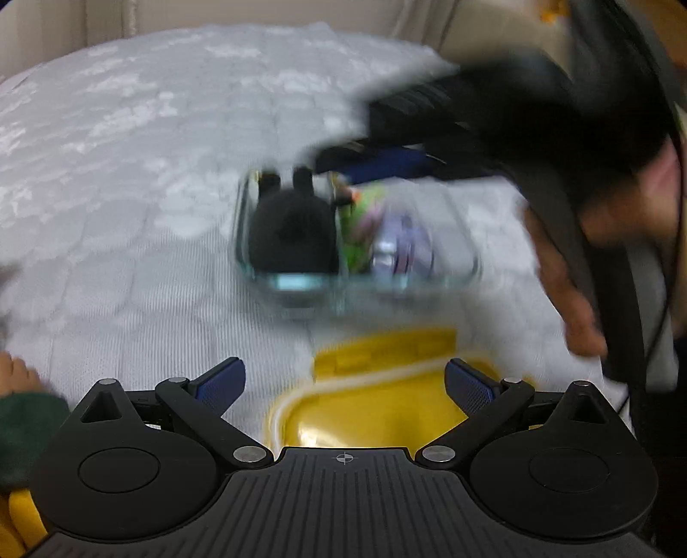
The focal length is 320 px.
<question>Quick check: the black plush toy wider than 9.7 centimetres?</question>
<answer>No</answer>
